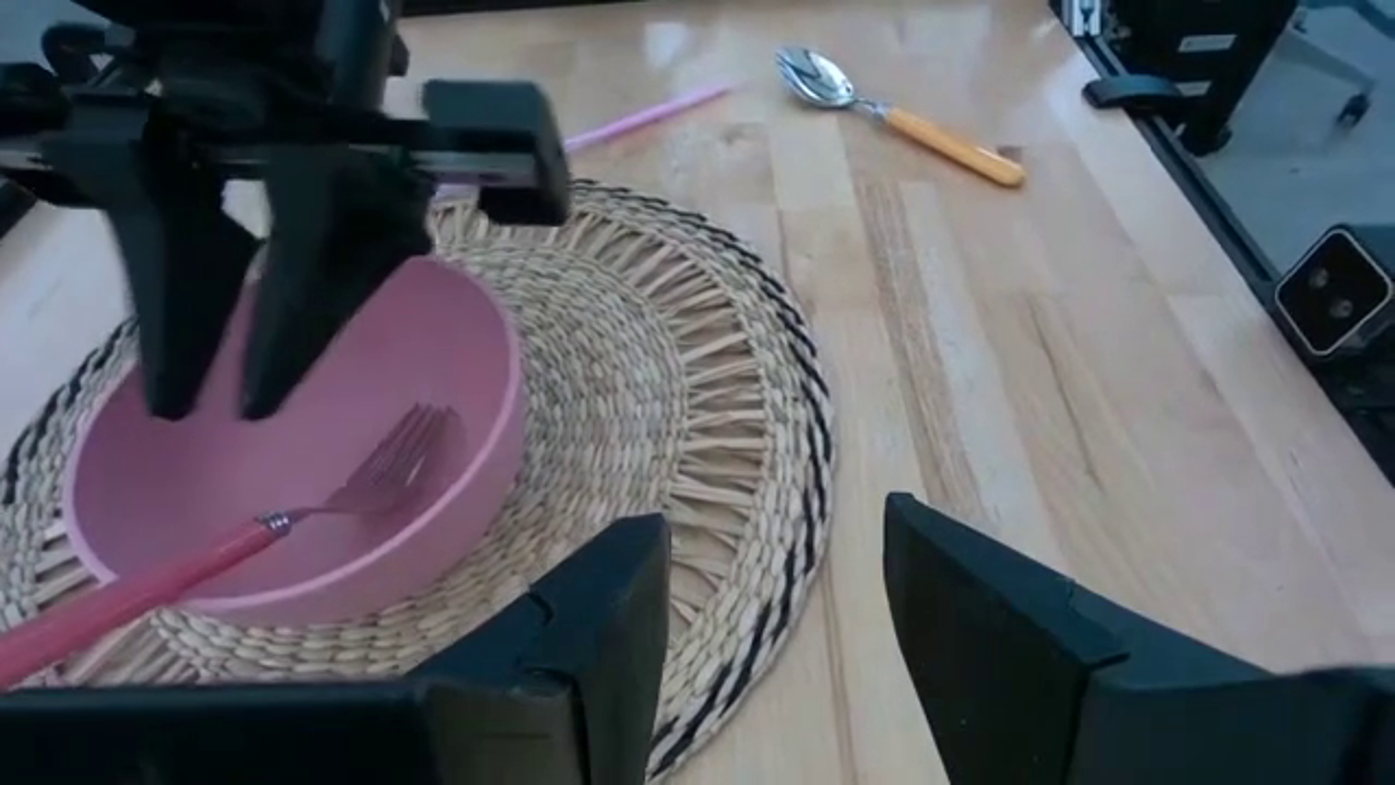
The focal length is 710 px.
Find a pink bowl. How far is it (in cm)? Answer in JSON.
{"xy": [171, 480], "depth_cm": 24.9}
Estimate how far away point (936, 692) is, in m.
0.087
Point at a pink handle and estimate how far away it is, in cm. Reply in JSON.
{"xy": [70, 629], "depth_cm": 16.9}
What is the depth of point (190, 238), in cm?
20.5
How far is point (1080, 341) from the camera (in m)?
0.329
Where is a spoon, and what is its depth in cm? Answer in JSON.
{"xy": [816, 77], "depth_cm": 47.7}
